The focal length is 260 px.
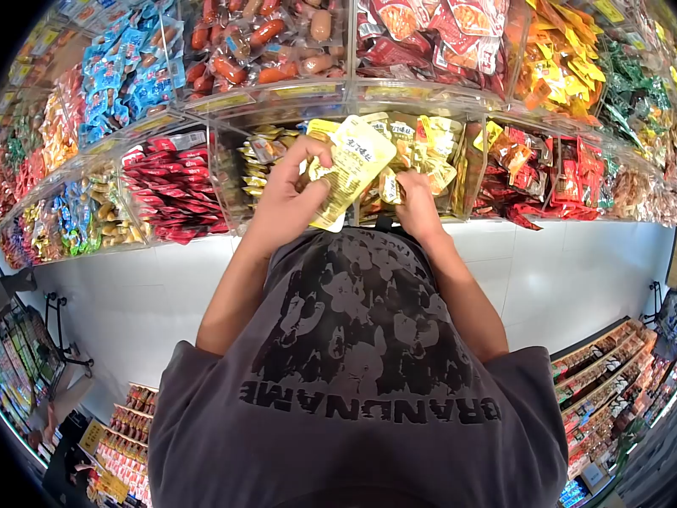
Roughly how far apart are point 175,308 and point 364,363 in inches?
73.66

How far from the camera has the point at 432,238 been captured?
1.340 feet

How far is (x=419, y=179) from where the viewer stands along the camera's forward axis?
438 millimetres

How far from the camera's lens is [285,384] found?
19.2 cm

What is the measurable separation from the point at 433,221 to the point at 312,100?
289 mm

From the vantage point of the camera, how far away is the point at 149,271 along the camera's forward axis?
147.4 cm

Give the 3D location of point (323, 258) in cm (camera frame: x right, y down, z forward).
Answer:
(-1.9, 0.6, 33.7)

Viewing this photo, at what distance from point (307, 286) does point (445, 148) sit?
0.394 m

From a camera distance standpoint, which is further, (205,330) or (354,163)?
(205,330)

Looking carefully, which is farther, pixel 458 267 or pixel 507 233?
pixel 507 233

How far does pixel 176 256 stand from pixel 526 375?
5.862 ft

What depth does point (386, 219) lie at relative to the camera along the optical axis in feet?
1.575

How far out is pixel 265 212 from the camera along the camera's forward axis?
26.7cm

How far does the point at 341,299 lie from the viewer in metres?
0.285

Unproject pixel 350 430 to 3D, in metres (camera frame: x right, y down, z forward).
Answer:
(0.007, 0.128, 0.157)

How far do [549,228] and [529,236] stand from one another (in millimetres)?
256

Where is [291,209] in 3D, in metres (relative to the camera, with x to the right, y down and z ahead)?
(-0.048, -0.045, 0.258)

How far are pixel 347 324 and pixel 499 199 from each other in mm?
481

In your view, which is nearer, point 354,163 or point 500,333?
point 354,163

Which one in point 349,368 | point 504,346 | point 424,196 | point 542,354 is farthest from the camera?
point 424,196

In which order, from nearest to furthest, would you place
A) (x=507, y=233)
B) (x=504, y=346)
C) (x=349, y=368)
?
(x=349, y=368) < (x=504, y=346) < (x=507, y=233)

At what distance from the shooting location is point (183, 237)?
485 mm

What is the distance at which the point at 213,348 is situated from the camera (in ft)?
1.025
